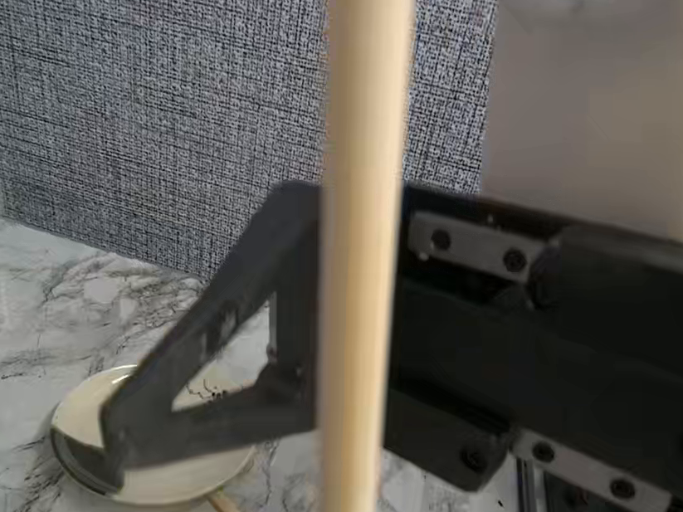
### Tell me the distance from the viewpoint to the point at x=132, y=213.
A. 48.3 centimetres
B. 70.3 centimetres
B.

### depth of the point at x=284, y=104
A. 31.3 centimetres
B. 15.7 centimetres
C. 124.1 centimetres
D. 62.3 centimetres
D.

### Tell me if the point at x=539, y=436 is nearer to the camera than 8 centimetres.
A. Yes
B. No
B.

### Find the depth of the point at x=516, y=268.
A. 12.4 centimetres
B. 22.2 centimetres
A.

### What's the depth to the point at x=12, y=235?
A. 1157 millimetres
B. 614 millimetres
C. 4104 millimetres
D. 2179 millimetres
B.

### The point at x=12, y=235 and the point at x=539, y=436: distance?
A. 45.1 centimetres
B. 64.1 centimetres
B.

